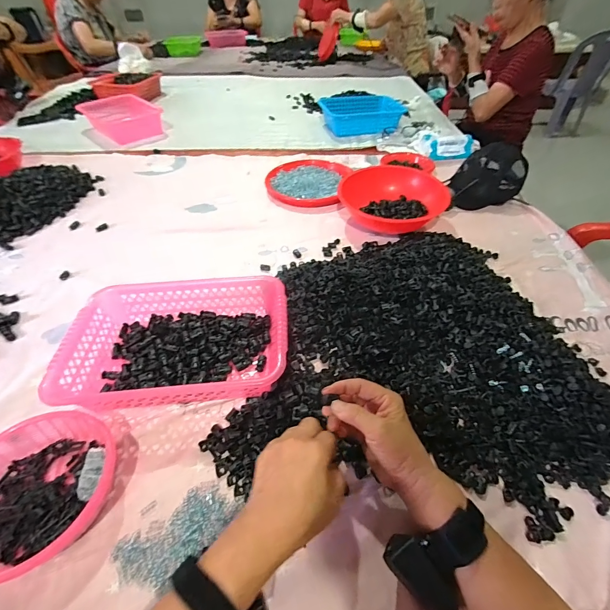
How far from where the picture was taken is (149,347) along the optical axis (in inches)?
20.96

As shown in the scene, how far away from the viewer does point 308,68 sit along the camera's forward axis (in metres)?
2.086

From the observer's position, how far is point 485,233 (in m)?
0.760

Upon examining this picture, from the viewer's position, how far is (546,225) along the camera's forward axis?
772mm

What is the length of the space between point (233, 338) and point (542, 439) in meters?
0.458

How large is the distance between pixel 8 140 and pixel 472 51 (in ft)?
5.349

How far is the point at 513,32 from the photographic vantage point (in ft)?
4.268

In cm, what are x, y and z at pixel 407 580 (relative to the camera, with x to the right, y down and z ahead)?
(9.4, 25.2, 28.6)

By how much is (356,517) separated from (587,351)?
0.458 metres

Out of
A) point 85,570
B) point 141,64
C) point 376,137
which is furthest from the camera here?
point 141,64

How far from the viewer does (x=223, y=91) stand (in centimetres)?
165.9

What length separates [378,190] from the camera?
32.23 inches

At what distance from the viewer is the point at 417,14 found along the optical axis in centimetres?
204.4

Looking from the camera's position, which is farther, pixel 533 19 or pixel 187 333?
pixel 533 19

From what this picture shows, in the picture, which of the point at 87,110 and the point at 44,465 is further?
the point at 87,110

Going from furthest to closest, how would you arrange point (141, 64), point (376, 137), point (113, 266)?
point (141, 64) → point (376, 137) → point (113, 266)

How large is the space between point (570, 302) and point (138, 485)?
765 millimetres

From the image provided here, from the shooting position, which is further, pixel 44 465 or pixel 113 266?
pixel 113 266

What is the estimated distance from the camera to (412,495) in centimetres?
31.8

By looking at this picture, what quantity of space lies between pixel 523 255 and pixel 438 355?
37.8 centimetres

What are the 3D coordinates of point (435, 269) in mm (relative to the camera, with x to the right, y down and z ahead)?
(238, -63, 591)

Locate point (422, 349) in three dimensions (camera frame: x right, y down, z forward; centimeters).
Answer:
(18.6, 7.1, 50.6)

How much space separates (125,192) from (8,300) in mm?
448
